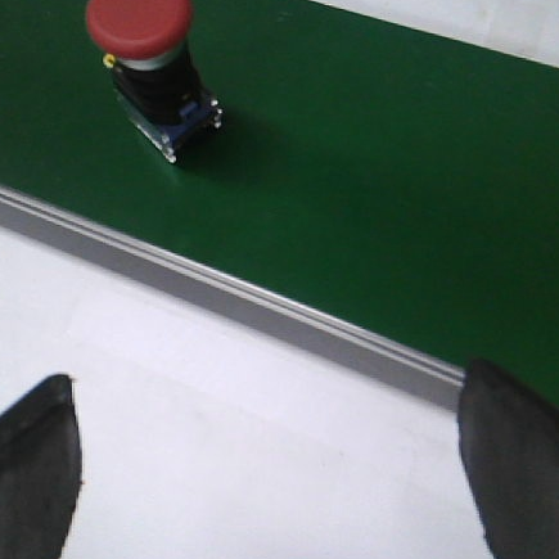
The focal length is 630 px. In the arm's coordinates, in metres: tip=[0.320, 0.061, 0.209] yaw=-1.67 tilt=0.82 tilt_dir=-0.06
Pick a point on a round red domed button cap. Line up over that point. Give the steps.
Round red domed button cap: at (140, 10)
Where the gripper would land: (301, 503)
Error right in the picture ≈ -0.045 m
Error up in the picture ≈ 0.144 m
Picture right, in the arm's axes = (cos(yaw), sin(yaw)) = (cos(-1.67), sin(-1.67)) = (-0.099, -0.995)
Picture up, in the arm's axes = (-sin(yaw), cos(yaw)) = (0.995, -0.099)
Move = error right × picture right + error up × picture up = -0.045 × (-0.099, -0.995) + 0.144 × (0.995, -0.099) = (0.148, 0.031) m
Goal = tip + move = (0.320, 0.061) + (0.148, 0.031) = (0.468, 0.092) m
Distance to move = √(0.148² + 0.031²) = 0.151 m
Lined up already (within 0.02 m)? 0.151 ≥ 0.02, so no
